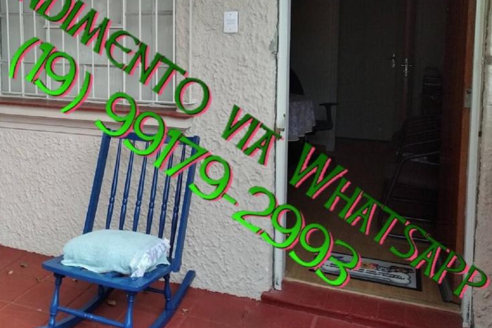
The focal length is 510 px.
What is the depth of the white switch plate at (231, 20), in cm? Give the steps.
Endpoints: (230, 10), (230, 33)
Physical size ~ 11.3 cm
Size in the image = 33 - 10 = 23 px
Distance from the camera = focal length * physical size / size in the image = 510 * 11.3 / 23 = 250.6 cm
